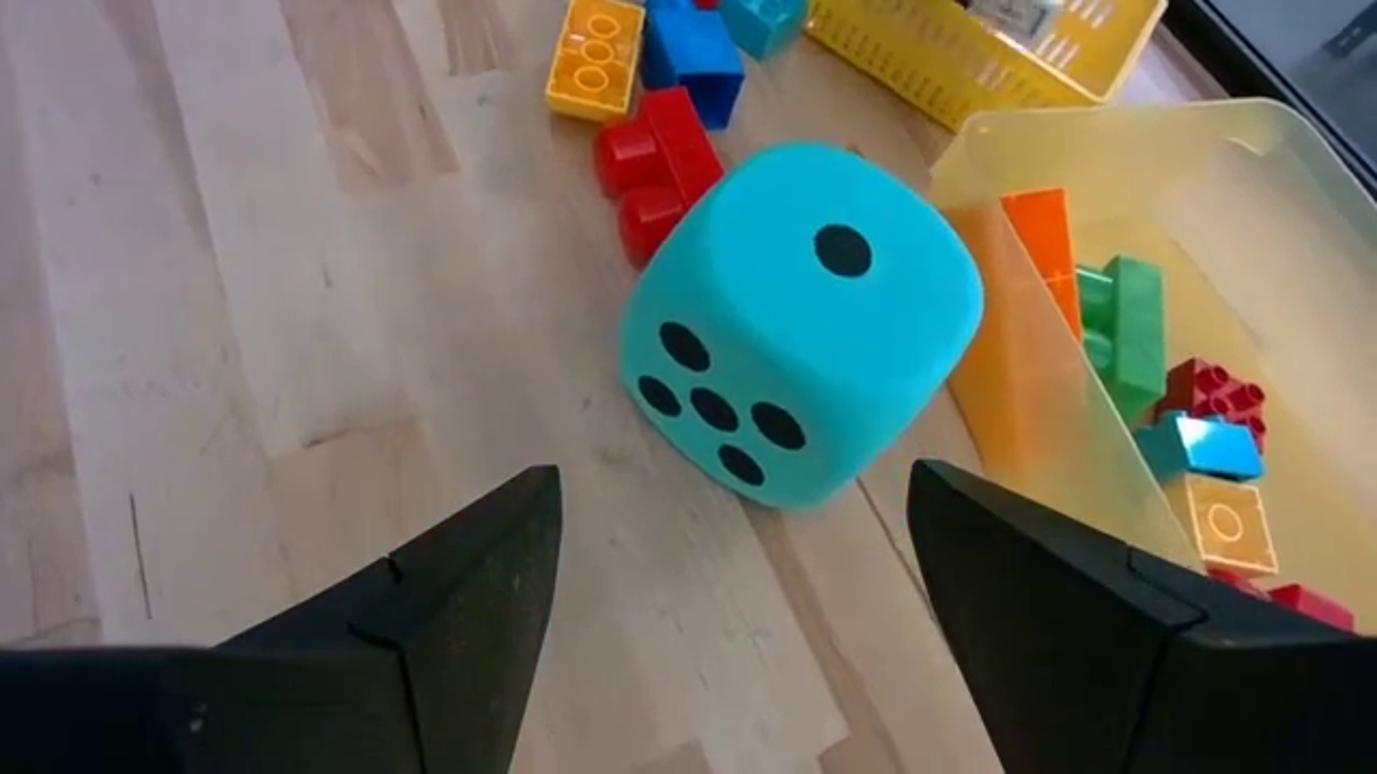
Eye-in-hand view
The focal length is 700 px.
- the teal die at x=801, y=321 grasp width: 77mm.
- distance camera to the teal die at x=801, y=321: 173mm.
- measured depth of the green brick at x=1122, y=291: 272mm.
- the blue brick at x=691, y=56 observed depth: 277mm.
